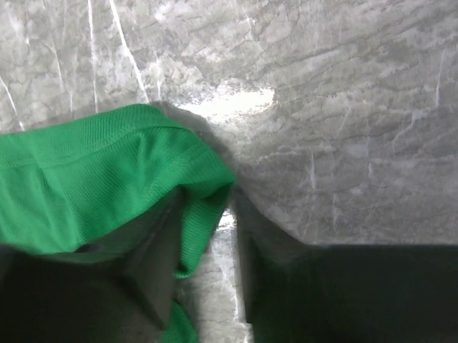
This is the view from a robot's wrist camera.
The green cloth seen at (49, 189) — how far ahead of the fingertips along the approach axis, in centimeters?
The green cloth seen at (49, 189) is 2.7 cm ahead.
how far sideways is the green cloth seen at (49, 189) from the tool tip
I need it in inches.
Best guess: 4.1 in left.
